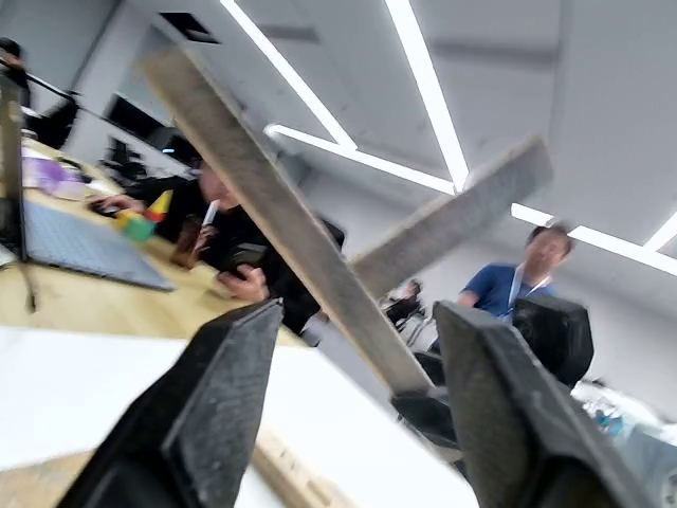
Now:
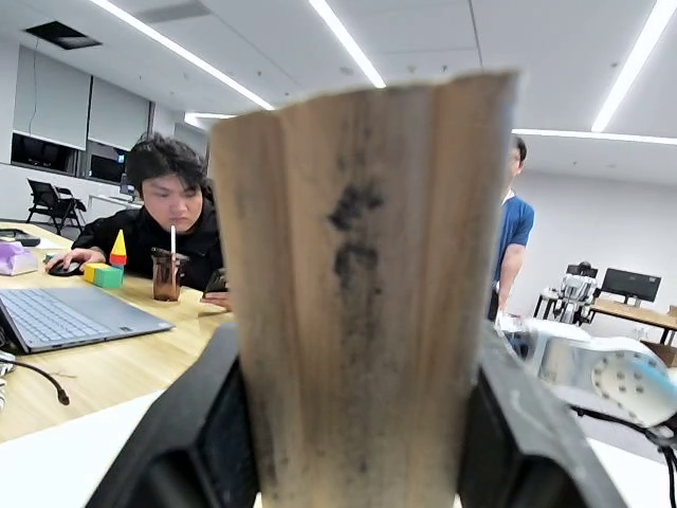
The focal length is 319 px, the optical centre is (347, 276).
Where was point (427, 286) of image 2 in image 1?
moved
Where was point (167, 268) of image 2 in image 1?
[193, 238]
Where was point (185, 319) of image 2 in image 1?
[188, 288]
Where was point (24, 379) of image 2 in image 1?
[7, 279]
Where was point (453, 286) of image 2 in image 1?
moved
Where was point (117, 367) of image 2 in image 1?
[101, 304]
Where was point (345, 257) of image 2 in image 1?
moved
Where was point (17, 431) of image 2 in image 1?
out of view
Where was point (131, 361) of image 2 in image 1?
[117, 304]
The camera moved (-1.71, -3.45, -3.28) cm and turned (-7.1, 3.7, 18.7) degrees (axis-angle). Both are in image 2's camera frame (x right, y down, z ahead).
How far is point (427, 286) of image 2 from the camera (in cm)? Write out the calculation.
In image 1: it moved, so can't triangulate
Depth ≈ 5.4 cm
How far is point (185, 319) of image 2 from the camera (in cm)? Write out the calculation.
In image 1: (188, 288)
Lens distortion: small
With the camera's turn undone = (188, 288) rotated by (7.1, -3.7, -18.7) degrees = (169, 304)
Disparity in x = 169 − 185 = -16 px
Pixels from centre = 169 − 347 = -178 px
Depth = (focal length × move right − pixels from centre × move ahead) ÷ disparity = (319 × (-1.71) − (-178) × (-3.28)) ÷ (-16) = (-545.49 − 583.84) ÷ (-16) = -1129.33 ÷ (-16) = 70.6 cm
